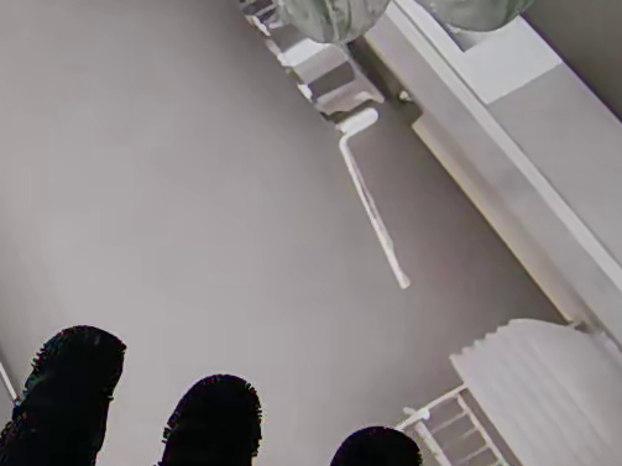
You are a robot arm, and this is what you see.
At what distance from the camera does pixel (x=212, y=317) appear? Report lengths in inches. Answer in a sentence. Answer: The camera is 17.9 in from pixel (x=212, y=317).
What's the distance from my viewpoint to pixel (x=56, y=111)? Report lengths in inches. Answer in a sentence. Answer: It's about 19.5 in away.
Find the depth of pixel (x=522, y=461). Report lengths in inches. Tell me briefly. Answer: Maybe 17.3 in.
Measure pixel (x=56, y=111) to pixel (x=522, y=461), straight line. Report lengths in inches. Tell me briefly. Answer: About 15.3 in.
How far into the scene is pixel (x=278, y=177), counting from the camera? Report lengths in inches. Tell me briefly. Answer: Close to 19.2 in.
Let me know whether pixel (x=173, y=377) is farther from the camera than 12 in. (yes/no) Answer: yes
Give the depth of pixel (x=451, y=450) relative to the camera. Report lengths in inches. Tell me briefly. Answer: Roughly 17.3 in.
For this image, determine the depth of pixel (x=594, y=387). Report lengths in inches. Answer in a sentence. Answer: It's roughly 18.0 in from the lens.
